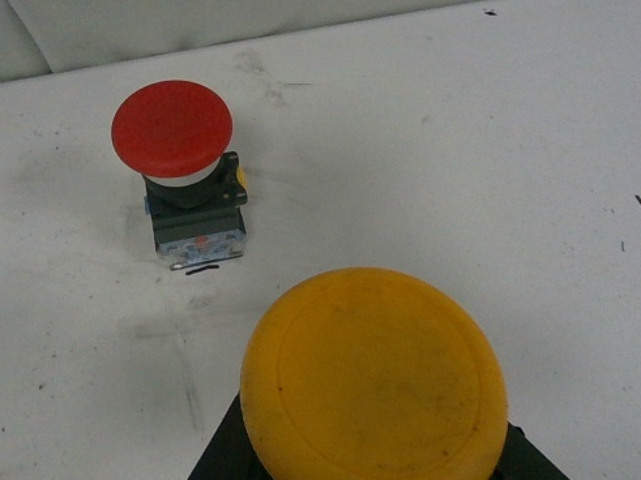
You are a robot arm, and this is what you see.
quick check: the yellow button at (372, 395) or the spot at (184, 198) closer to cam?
the yellow button at (372, 395)
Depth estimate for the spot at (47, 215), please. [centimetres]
22.7 centimetres
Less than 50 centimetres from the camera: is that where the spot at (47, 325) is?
yes
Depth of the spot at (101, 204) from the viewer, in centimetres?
23.1 centimetres
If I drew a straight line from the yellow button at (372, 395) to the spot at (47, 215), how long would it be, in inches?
8.2 inches
